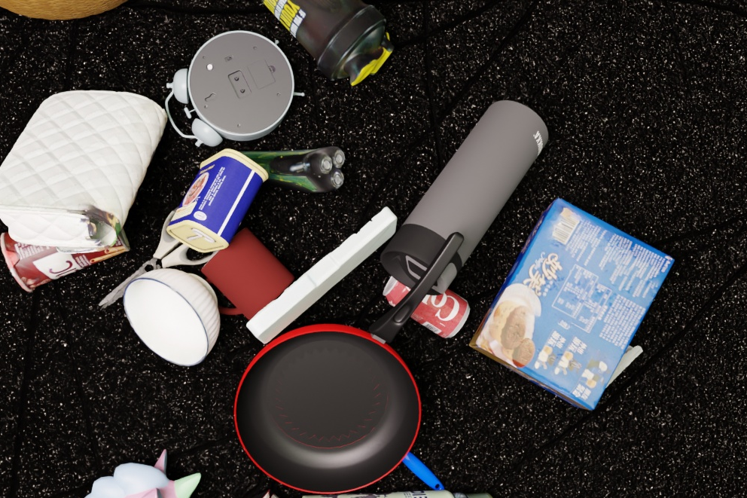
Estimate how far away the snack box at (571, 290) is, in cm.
83.5
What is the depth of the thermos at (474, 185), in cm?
80.3
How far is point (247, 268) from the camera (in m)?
0.773
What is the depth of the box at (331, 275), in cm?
78.1
